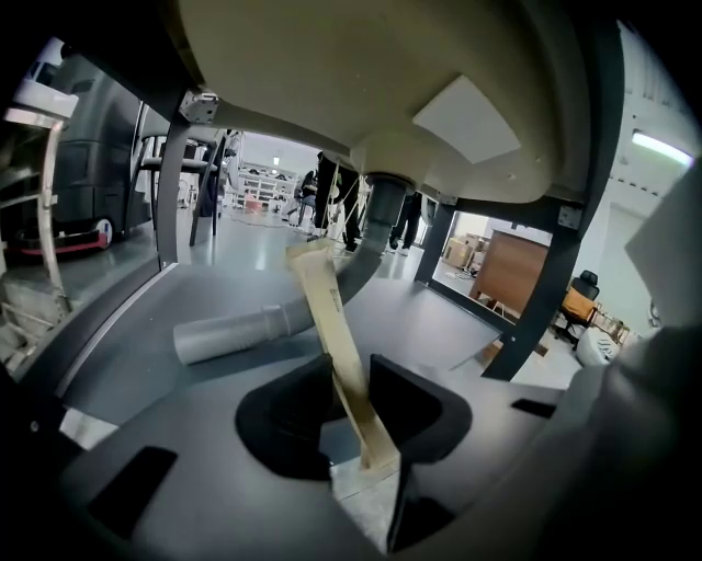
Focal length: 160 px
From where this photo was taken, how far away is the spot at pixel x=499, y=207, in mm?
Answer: 294 millimetres, roughly.
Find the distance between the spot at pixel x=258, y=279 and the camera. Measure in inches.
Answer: 10.6 inches from the camera.
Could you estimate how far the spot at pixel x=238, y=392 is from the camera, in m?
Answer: I'd estimate 0.092 metres.
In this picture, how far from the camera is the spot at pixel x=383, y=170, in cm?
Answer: 14.4 centimetres or so.
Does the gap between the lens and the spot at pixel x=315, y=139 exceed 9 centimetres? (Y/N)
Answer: Y
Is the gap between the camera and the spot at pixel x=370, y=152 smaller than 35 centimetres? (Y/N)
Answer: Y
